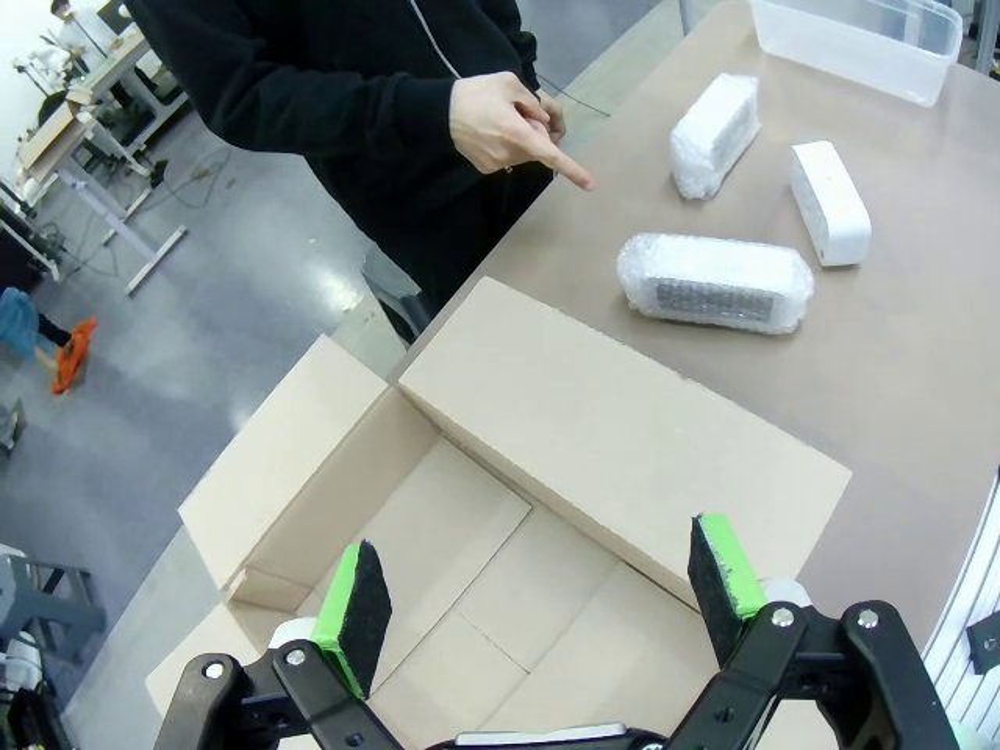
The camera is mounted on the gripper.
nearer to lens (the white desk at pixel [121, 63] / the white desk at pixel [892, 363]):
white desk at pixel [892, 363]
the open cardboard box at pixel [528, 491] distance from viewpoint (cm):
47.5
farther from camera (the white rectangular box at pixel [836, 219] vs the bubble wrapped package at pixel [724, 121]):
bubble wrapped package
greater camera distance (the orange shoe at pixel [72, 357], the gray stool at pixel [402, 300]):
orange shoe
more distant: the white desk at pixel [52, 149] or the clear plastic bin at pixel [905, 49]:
white desk
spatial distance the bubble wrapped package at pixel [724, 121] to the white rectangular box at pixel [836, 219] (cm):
17.9
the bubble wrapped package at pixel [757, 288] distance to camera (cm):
44.8
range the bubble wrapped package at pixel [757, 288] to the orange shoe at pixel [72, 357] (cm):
321.4
